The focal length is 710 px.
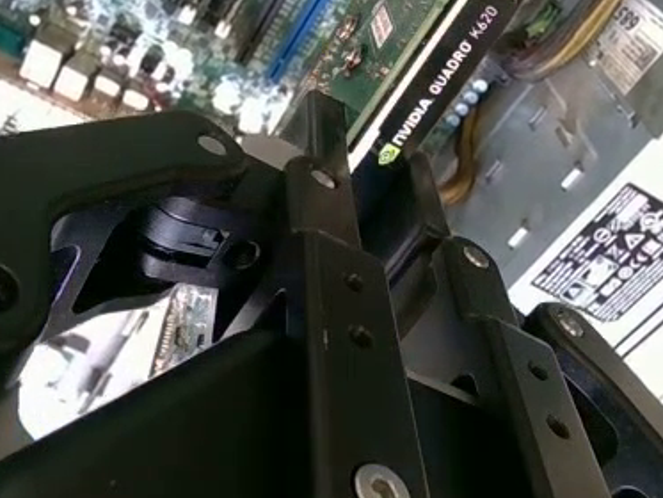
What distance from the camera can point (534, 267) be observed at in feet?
1.04

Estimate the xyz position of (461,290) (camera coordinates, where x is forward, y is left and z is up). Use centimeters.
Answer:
(11.5, -2.1, -0.7)

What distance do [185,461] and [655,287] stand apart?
0.30 m

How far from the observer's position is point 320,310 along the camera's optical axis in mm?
85

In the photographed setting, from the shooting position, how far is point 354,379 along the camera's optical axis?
77mm

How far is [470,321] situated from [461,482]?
0.099 ft

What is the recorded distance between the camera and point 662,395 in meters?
0.61

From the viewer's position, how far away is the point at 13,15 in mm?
388

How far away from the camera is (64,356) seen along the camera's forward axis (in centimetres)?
56.3

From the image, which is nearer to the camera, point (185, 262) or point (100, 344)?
point (185, 262)

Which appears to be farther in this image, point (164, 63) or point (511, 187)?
point (164, 63)

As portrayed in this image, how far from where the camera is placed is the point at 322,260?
94 mm

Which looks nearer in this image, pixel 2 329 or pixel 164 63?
pixel 2 329

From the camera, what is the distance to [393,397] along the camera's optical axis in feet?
0.26

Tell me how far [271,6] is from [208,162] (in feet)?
0.99

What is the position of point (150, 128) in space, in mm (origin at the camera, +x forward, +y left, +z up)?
(103, 27, 18)

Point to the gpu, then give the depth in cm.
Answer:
(450, 22), 13.2 cm
